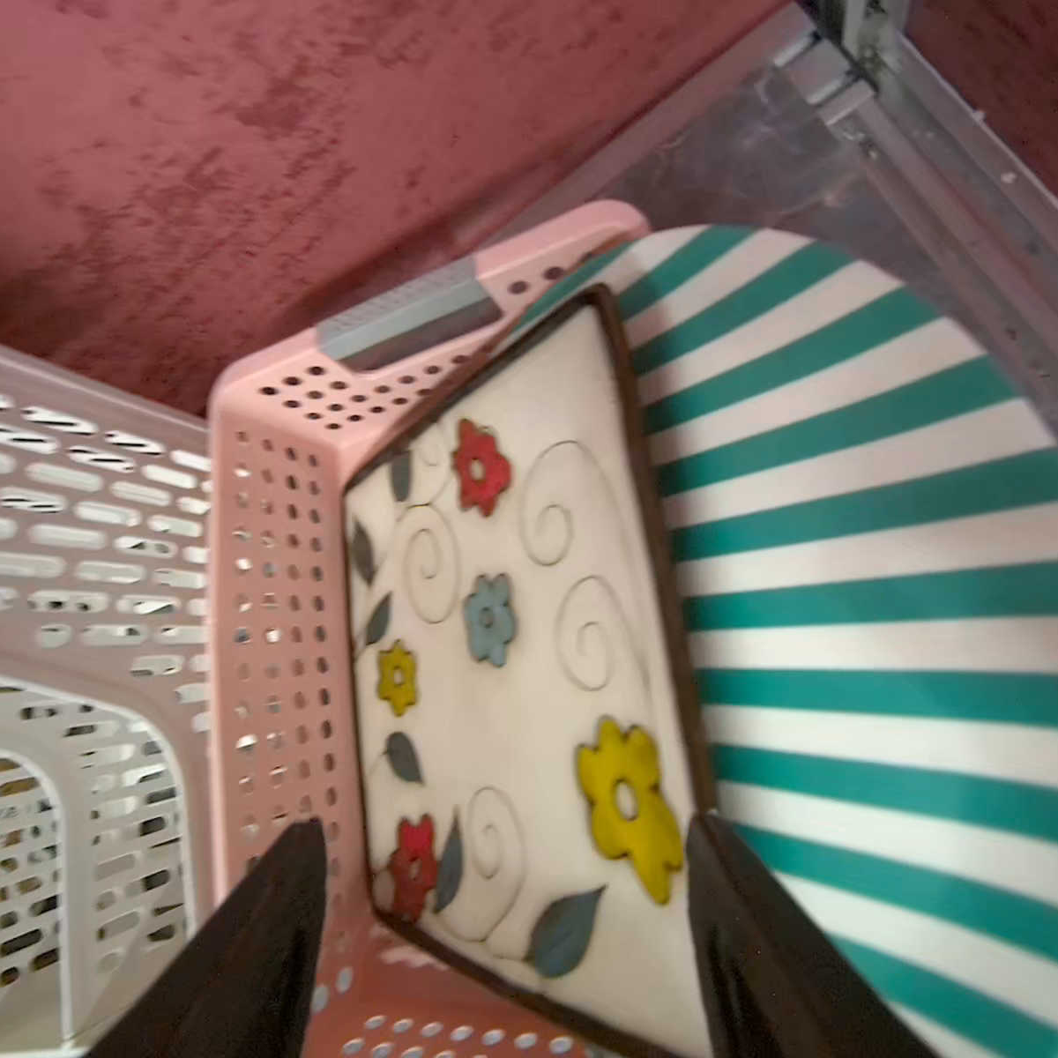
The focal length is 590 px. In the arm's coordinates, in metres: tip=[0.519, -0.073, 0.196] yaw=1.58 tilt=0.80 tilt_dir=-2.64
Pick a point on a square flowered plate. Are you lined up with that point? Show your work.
Square flowered plate: pixel (533, 751)
Where the gripper would land, going straight down: (637, 767)
Offset right in the image ≈ -0.044 m
Offset up in the image ≈ -0.002 m
Image right, in the arm's axes = (cos(yaw), sin(yaw)) = (cos(1.58), sin(1.58)) = (-0.009, 1.000)
Image up, in the arm's axes = (-sin(yaw), cos(yaw)) = (-1.000, -0.009)
Move = offset right * image right + offset up * image up = -0.044 * (-0.009, 1.000) + (-0.002) * (-1.000, -0.009) = (0.002, -0.044) m
Goal = tip + move = (0.519, -0.073) + (0.002, -0.044) = (0.521, -0.117) m
Length of the move = sqrt(0.002^2 + (-0.044)^2) = 0.044 m
Lined up (within 0.02 m)? 0.044 >= 0.02, so no
